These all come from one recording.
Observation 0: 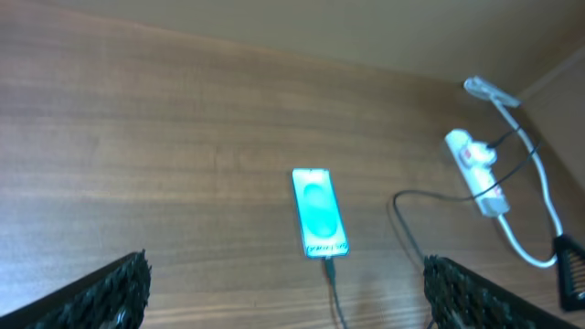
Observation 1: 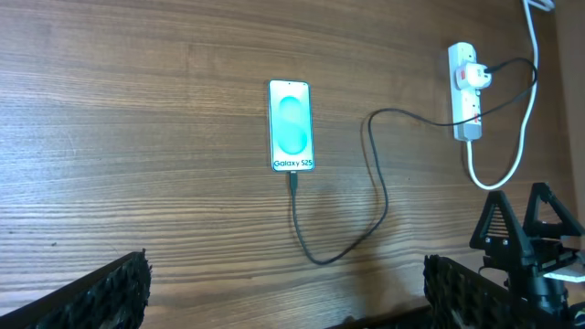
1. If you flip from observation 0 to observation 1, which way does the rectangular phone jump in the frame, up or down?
Up
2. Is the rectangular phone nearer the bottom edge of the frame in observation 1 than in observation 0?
No
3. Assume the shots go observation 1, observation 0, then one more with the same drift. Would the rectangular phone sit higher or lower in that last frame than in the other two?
Lower
